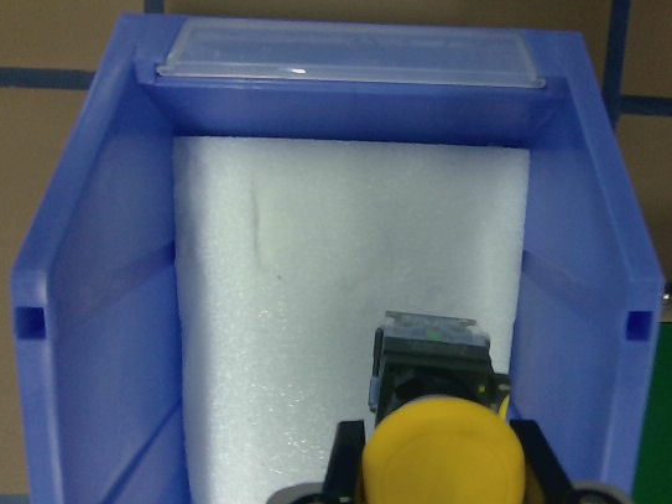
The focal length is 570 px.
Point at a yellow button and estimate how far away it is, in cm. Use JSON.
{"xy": [443, 461], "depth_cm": 12.3}
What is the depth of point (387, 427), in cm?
12.8
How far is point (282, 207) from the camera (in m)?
0.279
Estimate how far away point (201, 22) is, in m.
0.247
